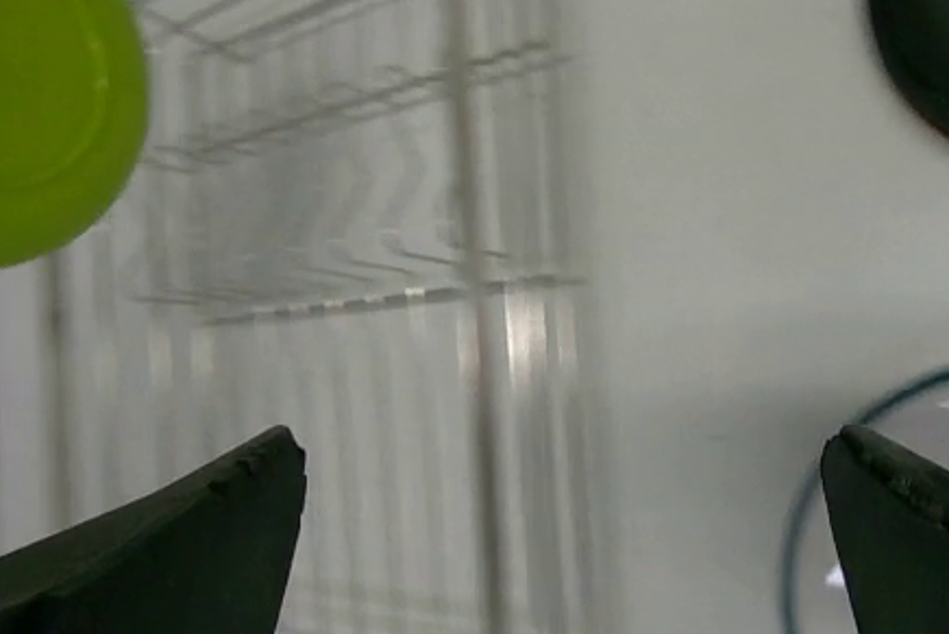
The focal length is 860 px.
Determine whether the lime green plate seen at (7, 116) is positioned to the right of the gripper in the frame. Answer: nope
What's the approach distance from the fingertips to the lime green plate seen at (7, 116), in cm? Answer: approx. 16.5 cm
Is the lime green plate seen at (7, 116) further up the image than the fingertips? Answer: yep
